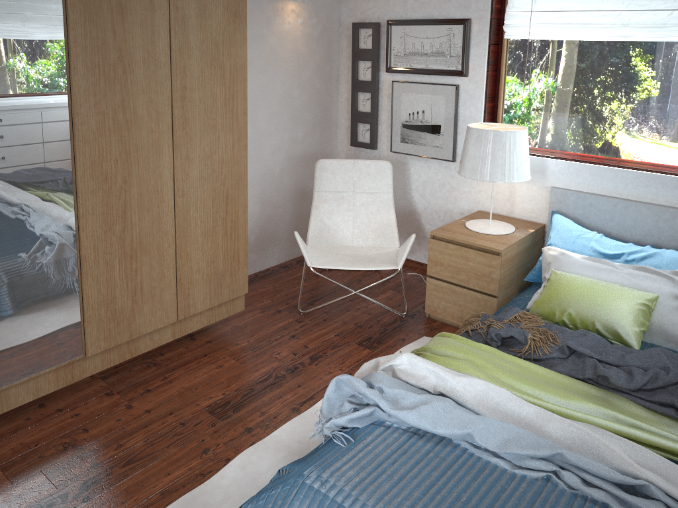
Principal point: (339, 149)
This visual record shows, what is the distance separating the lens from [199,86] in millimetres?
2651

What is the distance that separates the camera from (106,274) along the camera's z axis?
2.41 meters

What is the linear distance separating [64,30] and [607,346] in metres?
2.38

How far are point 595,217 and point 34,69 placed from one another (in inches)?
112

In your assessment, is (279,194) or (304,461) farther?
(279,194)

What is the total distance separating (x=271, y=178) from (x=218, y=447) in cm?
196

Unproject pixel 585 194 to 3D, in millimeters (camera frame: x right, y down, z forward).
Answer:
(1382, 255, 3237)

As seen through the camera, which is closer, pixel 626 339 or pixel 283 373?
pixel 626 339

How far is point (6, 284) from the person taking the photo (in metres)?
2.12

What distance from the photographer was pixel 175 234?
266cm

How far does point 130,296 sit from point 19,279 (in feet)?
1.58

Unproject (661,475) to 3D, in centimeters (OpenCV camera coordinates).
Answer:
(92, 93, 164)

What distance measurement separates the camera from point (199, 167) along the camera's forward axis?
8.89 feet

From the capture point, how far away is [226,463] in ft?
6.97

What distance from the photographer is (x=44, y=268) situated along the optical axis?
2.22m

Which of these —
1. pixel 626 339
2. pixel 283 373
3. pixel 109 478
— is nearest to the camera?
pixel 109 478

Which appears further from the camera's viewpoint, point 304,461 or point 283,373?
point 283,373

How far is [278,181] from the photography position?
3972 mm

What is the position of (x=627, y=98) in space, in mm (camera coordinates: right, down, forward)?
(1599, -280, 3204)

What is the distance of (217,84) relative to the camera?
2.73m

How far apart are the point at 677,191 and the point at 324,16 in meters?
2.46

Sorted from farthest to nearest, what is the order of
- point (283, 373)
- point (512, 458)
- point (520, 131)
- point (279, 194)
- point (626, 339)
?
point (279, 194) → point (520, 131) → point (283, 373) → point (626, 339) → point (512, 458)

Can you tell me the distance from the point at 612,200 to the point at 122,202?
98.7 inches
